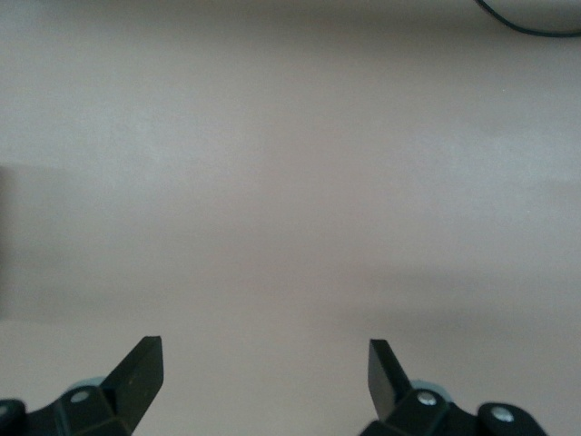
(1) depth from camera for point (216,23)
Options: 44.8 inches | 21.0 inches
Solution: 21.0 inches
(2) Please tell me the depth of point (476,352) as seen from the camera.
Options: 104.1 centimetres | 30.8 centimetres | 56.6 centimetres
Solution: 56.6 centimetres
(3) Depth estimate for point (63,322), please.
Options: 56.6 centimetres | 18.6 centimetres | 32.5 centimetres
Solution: 56.6 centimetres
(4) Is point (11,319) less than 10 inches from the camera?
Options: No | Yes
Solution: No
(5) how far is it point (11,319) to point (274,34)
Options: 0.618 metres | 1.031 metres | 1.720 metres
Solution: 0.618 metres
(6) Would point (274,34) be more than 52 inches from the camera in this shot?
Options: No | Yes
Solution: No
